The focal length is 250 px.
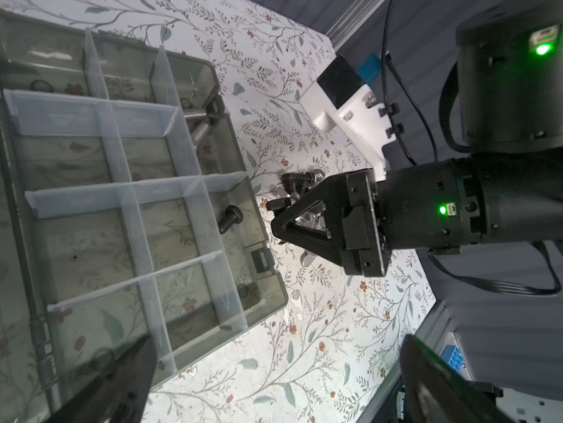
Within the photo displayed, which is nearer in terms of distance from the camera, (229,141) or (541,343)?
(229,141)

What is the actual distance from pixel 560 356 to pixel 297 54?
791mm

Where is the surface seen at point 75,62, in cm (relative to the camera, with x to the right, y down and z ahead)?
(-21.1, -14.2, 24.6)

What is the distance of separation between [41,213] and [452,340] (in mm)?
776

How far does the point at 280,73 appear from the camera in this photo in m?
0.486

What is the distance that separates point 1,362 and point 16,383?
0.017 meters

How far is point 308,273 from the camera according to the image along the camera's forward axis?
37.8 centimetres

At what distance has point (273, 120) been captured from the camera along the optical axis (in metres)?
0.433

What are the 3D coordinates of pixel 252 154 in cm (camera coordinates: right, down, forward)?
(-4.5, -8.1, 37.8)

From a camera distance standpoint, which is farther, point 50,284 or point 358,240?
point 50,284

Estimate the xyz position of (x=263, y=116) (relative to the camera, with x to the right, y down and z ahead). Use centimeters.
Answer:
(-3.1, -15.1, 42.0)

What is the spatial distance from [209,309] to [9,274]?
16.3 centimetres

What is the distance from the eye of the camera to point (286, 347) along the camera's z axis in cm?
31.7

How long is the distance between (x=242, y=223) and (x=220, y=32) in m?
0.316

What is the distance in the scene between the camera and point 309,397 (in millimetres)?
316

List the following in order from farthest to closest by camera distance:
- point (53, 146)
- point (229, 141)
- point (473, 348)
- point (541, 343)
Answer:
point (473, 348)
point (541, 343)
point (229, 141)
point (53, 146)

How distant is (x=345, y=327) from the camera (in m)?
0.392

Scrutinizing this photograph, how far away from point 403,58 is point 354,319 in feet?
1.907

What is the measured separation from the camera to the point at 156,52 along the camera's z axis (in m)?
0.270

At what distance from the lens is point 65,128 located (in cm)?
22.3

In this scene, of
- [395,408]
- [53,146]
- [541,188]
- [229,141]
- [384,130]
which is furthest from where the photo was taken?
[395,408]

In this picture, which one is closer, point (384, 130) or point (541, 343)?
point (384, 130)

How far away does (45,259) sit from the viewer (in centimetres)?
19.9
